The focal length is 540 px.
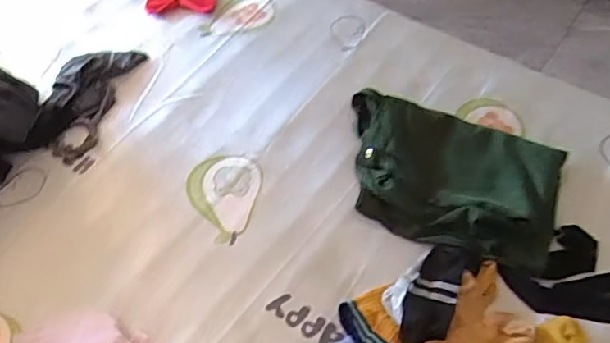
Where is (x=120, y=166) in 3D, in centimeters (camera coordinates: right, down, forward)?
(-35.8, -1.0, 105.3)

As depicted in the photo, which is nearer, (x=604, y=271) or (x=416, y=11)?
(x=604, y=271)

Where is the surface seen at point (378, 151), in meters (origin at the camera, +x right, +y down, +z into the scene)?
(0.136, -0.037, 1.003)

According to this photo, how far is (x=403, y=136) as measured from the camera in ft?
3.281

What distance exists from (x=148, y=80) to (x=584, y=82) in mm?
1499

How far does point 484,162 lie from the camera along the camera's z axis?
97.6 cm

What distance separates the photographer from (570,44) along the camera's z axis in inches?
75.93

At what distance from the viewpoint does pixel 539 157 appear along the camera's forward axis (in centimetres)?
99.3

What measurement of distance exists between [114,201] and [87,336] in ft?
0.864

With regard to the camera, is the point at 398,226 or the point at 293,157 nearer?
the point at 398,226

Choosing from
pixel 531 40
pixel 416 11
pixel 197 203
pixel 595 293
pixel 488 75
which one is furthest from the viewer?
pixel 416 11

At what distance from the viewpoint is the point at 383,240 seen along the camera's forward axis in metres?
0.948

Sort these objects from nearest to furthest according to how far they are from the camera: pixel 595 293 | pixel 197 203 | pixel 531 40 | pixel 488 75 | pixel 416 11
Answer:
1. pixel 595 293
2. pixel 197 203
3. pixel 488 75
4. pixel 531 40
5. pixel 416 11

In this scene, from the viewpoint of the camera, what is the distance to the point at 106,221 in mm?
987

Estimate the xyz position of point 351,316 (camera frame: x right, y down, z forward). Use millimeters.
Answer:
(74, 231, 865)

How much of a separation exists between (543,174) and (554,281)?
198mm

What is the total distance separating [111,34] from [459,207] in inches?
33.13

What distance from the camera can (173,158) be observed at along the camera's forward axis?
106.9cm

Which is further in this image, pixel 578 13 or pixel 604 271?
pixel 578 13

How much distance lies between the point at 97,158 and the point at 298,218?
0.419m

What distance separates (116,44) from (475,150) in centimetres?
80.6

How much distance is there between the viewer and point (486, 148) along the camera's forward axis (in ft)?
3.250

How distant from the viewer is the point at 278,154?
3.458ft
